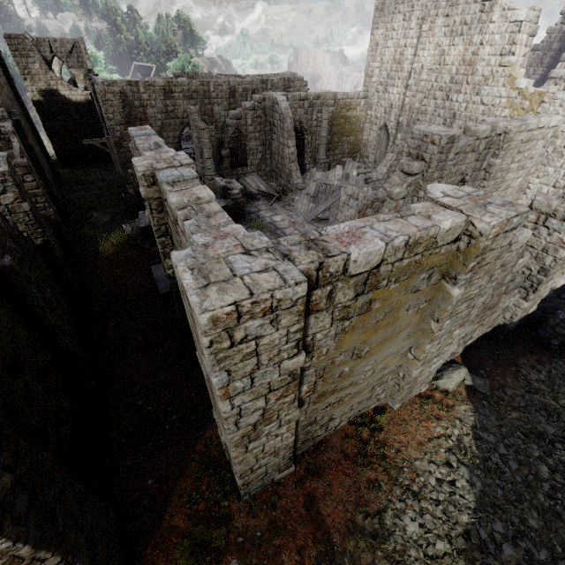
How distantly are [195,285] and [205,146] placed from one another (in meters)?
19.5

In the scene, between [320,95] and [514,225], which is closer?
[514,225]

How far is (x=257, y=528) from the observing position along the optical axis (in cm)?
617

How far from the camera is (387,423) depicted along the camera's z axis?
7914 mm

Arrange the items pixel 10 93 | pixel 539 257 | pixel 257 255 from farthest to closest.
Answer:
pixel 10 93 → pixel 539 257 → pixel 257 255

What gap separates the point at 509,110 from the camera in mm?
16344

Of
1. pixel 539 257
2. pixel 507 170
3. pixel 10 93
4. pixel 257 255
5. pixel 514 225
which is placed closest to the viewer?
pixel 257 255

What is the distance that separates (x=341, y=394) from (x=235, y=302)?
14.7ft

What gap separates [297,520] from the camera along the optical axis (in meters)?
6.26

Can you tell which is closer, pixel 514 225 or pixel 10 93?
pixel 514 225

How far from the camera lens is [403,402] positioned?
327 inches

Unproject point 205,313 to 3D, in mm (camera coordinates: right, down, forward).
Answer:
(-778, 316, 2846)

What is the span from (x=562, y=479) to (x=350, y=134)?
25851 mm

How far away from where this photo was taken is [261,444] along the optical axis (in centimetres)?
523

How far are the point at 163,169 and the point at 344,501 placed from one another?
863 cm

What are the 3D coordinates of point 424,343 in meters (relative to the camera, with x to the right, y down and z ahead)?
(3.25, 1.41, 6.48)

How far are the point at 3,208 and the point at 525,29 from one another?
2539 centimetres

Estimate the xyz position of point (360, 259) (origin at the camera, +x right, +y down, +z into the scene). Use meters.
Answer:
(1.08, -0.31, 3.92)

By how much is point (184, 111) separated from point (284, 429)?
2379 cm

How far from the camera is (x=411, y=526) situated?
6.10 meters

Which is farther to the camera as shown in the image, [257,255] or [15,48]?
[15,48]

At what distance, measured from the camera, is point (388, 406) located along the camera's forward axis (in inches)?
327

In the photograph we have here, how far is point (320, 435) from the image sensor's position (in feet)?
24.3
